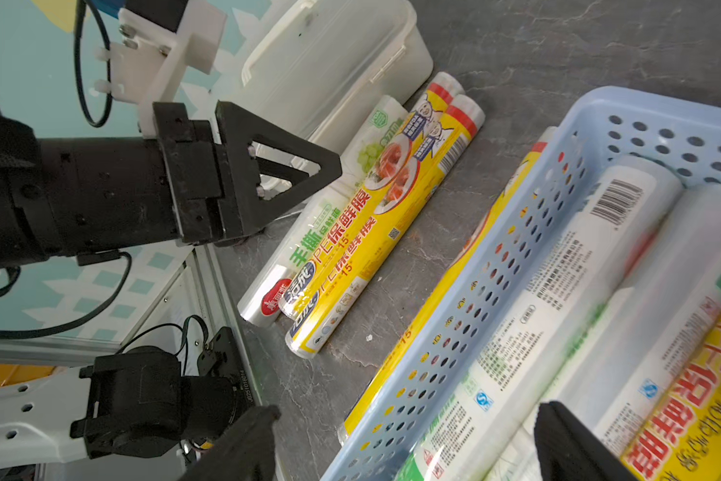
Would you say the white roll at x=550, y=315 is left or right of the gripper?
right

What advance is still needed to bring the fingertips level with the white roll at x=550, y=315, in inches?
approx. 4.6 in

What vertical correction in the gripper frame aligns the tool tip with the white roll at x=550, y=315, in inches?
2.0 in down

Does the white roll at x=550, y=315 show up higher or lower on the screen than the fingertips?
higher

